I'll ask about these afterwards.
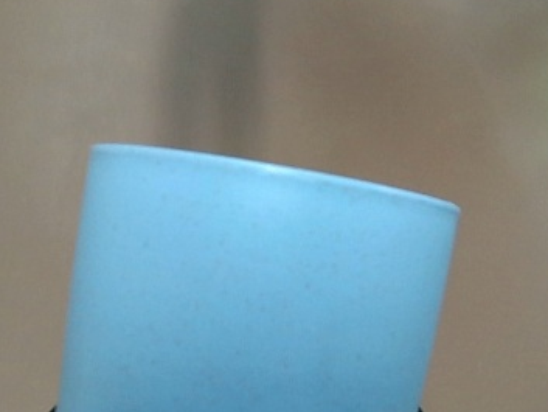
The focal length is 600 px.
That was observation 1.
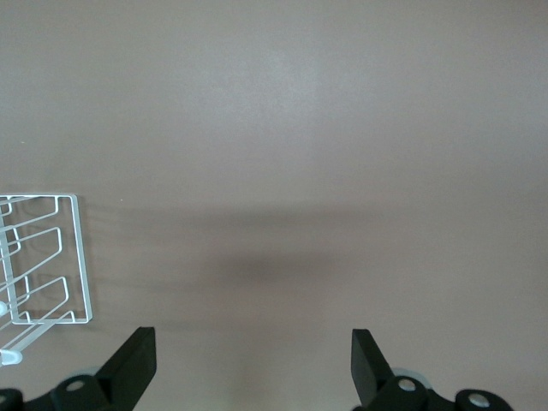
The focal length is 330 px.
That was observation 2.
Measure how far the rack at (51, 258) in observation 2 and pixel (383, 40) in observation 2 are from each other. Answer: 63.9 cm
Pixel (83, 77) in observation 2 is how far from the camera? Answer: 50.0 cm
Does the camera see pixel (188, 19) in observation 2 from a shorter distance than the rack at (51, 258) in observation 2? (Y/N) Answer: Y
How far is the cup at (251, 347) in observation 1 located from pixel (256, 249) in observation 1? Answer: 1.6 cm
